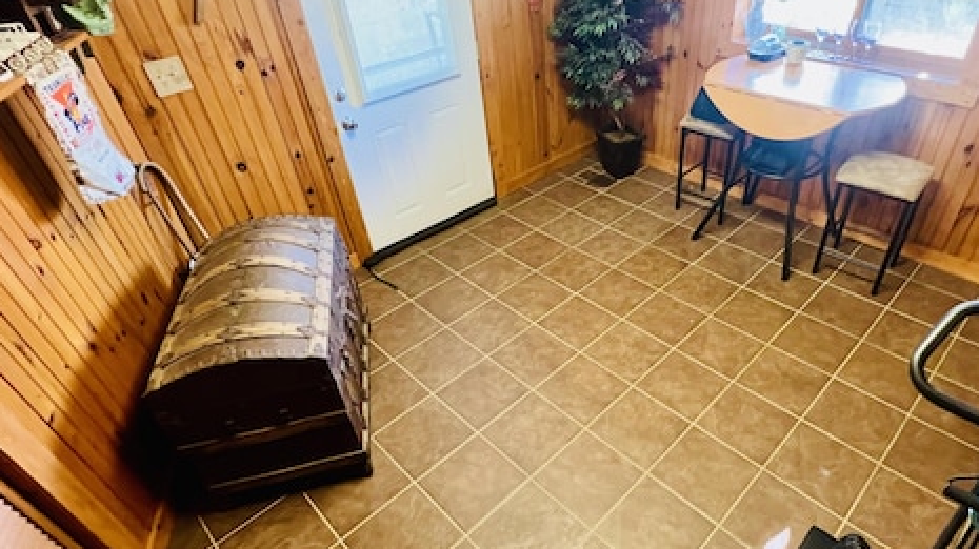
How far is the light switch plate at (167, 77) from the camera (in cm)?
230.3
